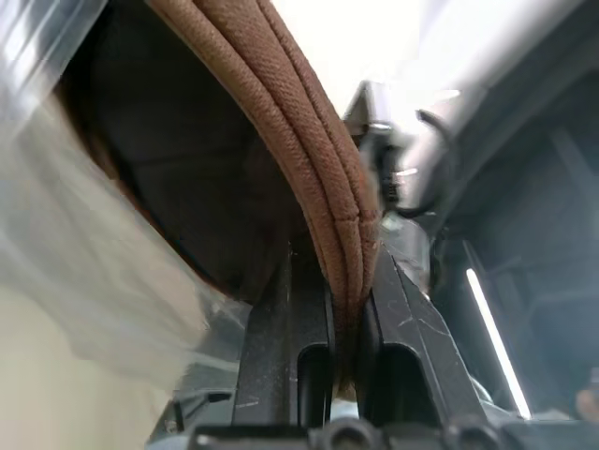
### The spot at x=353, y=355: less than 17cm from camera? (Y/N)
Y.

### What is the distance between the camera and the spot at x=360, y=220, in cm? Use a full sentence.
In this image, the depth of the spot at x=360, y=220 is roughly 6.5cm.

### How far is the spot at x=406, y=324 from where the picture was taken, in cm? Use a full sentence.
Looking through the camera, the spot at x=406, y=324 is about 6.3cm away.

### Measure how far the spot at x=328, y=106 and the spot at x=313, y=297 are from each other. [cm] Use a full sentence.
Between the spot at x=328, y=106 and the spot at x=313, y=297, the distance is 3.4cm.

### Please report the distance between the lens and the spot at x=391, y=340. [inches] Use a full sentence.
The camera is separated from the spot at x=391, y=340 by 2.4in.

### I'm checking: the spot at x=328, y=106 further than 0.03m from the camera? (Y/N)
Y.

